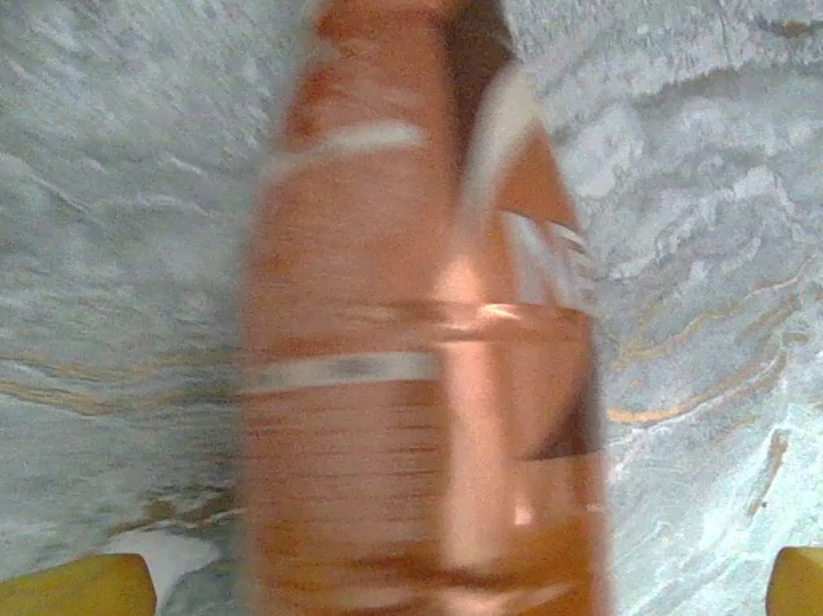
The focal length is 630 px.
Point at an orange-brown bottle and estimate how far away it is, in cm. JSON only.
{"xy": [425, 479], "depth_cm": 8.1}
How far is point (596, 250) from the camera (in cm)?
14.6
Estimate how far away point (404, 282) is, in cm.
8.3
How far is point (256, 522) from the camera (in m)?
0.092
